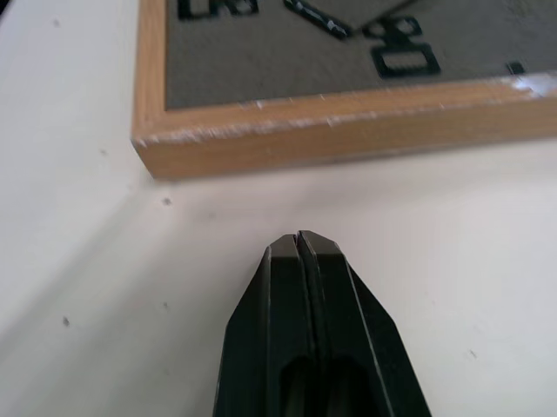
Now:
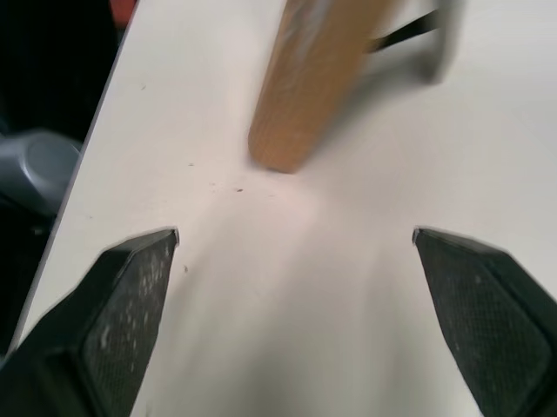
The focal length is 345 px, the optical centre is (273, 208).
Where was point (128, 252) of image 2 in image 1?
on the gripper
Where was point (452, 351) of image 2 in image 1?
on the gripper
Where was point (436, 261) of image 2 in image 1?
on the gripper
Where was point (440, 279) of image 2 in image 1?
on the gripper
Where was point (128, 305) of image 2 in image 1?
on the gripper
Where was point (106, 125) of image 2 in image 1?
out of view
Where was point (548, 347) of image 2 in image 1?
on the gripper
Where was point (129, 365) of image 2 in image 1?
on the gripper
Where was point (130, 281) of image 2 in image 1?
on the gripper
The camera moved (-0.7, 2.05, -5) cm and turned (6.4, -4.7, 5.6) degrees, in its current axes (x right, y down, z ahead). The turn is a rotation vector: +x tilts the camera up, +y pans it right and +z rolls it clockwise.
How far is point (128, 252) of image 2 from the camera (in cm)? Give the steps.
In image 1: it moves with the camera, so can't triangulate
Depth by eye ≈ 7.4 cm
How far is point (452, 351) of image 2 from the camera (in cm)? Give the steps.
In image 1: it moves with the camera, so can't triangulate
Depth by eye ≈ 8.2 cm
